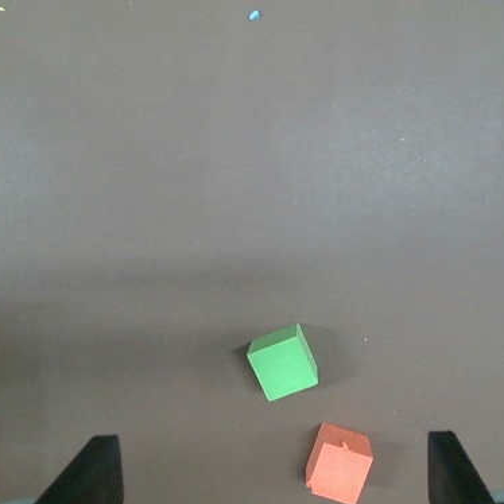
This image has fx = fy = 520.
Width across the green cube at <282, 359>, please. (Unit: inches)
2.6 in
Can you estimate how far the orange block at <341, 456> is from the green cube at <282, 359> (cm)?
13.0 cm
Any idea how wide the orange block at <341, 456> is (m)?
0.067 m
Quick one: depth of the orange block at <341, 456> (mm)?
583 mm
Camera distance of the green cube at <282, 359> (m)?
0.572 m
